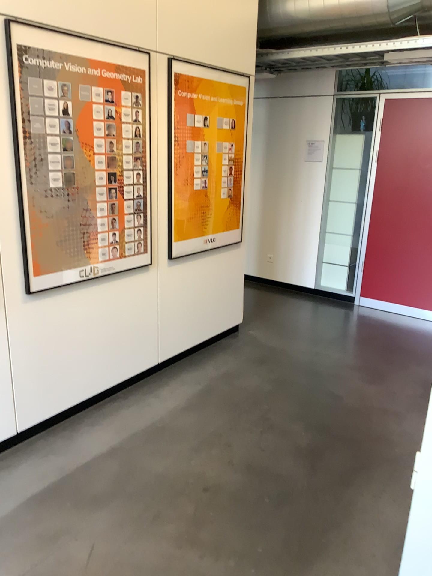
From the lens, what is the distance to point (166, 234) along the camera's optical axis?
332 centimetres

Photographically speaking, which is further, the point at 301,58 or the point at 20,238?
the point at 301,58

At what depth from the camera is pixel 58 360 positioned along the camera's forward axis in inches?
108

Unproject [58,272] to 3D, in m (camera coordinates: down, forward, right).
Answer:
(-0.05, 2.61, -0.86)

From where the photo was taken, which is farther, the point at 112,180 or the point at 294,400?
the point at 294,400

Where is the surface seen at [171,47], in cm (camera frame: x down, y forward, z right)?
(-147, 300, -28)

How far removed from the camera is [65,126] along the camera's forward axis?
2475mm

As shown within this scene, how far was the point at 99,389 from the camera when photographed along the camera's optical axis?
305 cm

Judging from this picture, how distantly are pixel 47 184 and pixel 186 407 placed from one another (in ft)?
5.19

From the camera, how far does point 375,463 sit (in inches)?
101

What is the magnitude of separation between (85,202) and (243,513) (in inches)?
70.5

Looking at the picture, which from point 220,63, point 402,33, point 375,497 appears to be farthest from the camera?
point 402,33

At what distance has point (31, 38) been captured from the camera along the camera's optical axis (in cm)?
226

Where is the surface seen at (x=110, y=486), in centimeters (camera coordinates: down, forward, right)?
(99, 232, -51)

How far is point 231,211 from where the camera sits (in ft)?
12.6

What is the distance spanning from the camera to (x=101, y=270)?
286cm

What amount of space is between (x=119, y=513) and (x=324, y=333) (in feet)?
8.87

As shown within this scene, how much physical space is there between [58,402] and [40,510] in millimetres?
732

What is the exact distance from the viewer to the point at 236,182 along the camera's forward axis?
12.4ft

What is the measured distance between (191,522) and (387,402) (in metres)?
1.67

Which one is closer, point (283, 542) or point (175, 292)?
point (283, 542)

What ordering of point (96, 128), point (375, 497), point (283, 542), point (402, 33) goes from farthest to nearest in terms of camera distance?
point (402, 33) → point (96, 128) → point (375, 497) → point (283, 542)

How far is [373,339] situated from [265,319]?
3.33 ft
